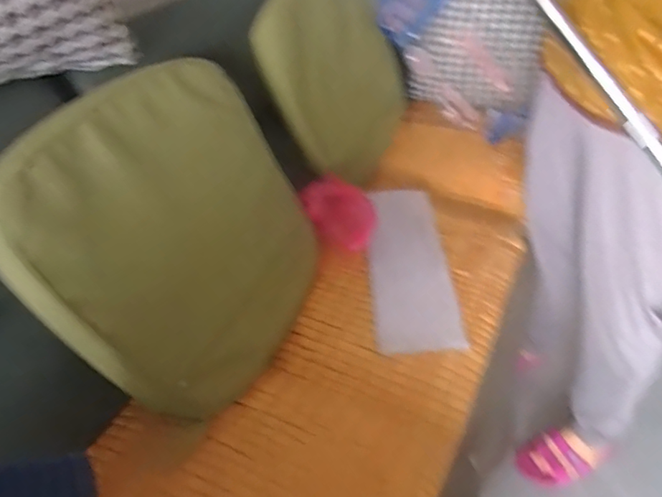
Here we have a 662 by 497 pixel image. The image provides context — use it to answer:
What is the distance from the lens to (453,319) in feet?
2.893

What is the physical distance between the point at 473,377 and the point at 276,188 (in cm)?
46.3

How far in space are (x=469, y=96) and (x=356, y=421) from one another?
982 millimetres

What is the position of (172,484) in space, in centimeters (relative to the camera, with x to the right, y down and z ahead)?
(-20.3, 30.2, 65.5)

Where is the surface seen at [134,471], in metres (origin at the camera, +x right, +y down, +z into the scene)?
(-0.257, 0.292, 0.671)

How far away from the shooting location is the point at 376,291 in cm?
98.5

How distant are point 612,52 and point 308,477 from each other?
0.687m

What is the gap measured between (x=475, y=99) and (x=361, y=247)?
68.1cm

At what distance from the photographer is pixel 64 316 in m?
0.626

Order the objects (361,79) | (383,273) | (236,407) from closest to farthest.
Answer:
(236,407) → (383,273) → (361,79)

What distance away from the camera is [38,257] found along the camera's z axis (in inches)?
23.25

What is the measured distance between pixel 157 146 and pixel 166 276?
0.178m

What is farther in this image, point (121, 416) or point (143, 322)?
point (121, 416)

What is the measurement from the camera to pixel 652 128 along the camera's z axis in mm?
626

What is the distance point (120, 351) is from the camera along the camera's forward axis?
0.664m

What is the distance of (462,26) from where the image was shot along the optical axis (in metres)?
1.318

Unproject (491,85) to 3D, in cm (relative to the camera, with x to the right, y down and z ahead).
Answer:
(43.1, -43.6, 134.9)

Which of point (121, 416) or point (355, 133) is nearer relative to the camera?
point (121, 416)

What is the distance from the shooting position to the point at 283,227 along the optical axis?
2.984 ft

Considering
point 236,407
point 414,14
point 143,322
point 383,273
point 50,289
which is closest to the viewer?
point 50,289

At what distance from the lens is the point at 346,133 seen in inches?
47.51

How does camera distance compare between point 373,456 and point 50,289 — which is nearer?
point 50,289

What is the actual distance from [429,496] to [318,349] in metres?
0.299
